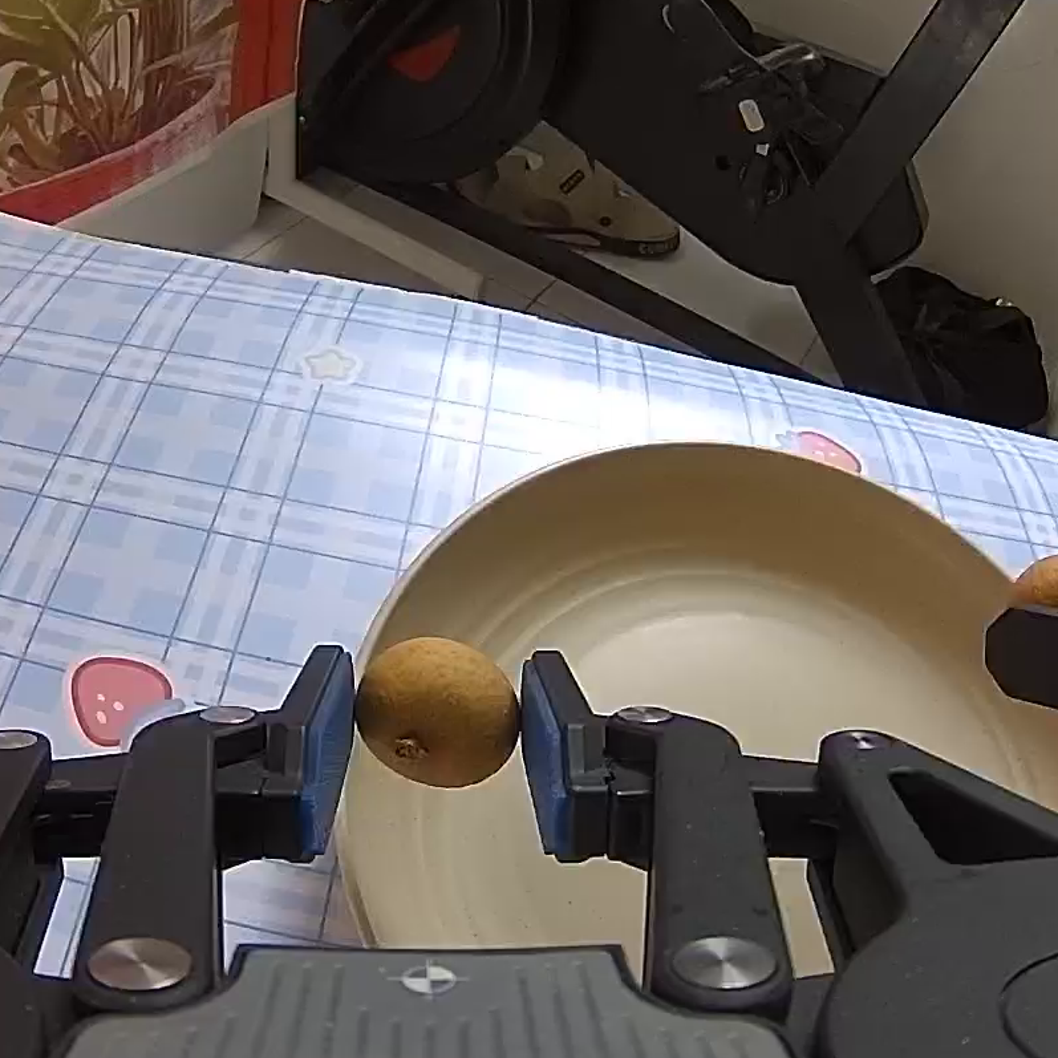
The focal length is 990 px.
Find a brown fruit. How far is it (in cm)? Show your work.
Pixel: (433, 701)
Edge pixels: (415, 780), (461, 642)
Size in pixels = √((461 - 415)² + (780 - 642)²) = 145 px
Real size ≈ 2.3 cm
Depth = focal length × real size / size in pixels = 990 × 2.3 / 145 = 15.7 cm
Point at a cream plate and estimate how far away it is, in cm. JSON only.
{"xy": [765, 594], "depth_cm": 25.2}
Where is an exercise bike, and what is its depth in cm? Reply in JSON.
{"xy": [454, 24], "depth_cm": 97.1}
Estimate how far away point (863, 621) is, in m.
0.247
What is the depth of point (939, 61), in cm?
72.1
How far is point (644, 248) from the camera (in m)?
1.173
